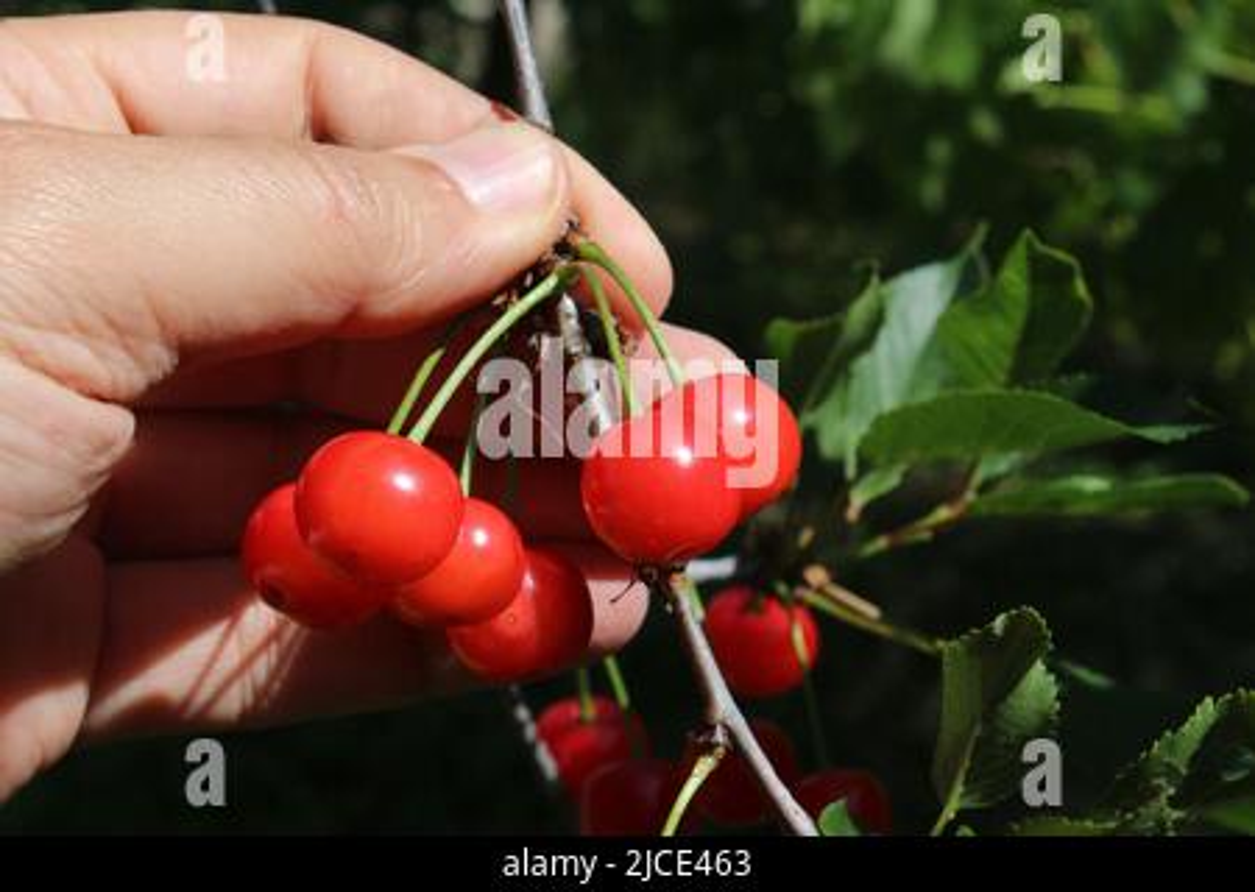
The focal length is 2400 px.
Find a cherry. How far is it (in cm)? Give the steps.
Position in the image: (377, 505)
Endpoints: (299, 478), (455, 533)
Size in the image = √((455 - 299)² + (533 - 478)²) = 165 px
True size ≈ 2.1 cm
Distance from the camera = focal length · true size / size in the image = 2400 · 2.1 / 165 = 30.5 cm
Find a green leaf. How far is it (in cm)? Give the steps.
Position in the image: (997, 427)
Endpoints: (868, 433), (1203, 427)
Size in the image = √((1203 - 868)² + (433 - 427)²) = 335 px
True size ≈ 4.8 cm
Distance from the camera = focal length · true size / size in the image = 2400 · 4.8 / 335 = 34.4 cm
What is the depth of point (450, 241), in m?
0.338
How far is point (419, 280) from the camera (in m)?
0.342
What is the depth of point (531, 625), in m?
0.329
